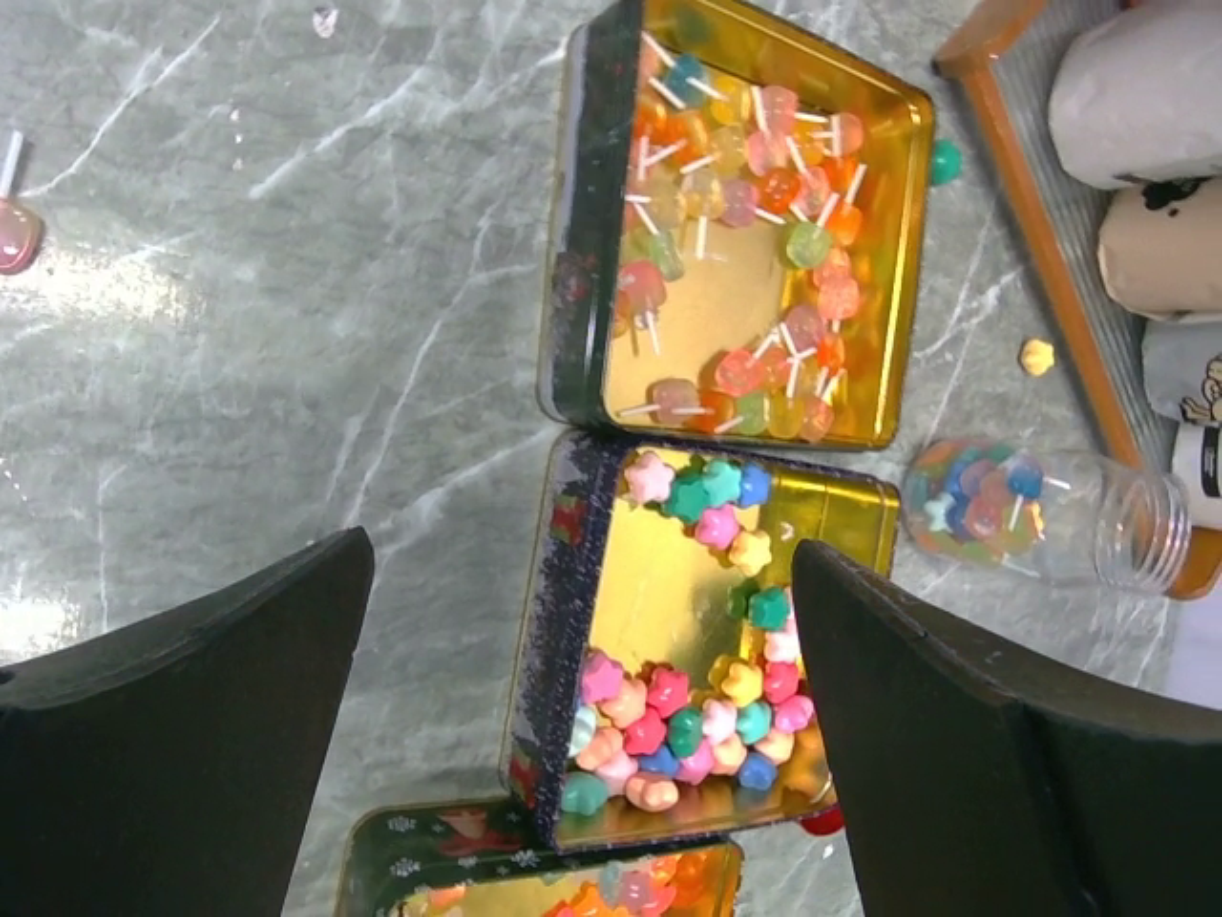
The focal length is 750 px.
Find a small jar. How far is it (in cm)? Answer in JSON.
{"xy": [1062, 516], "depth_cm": 38.1}
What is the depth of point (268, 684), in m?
0.106
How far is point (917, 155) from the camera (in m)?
0.356
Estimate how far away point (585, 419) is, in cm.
29.5
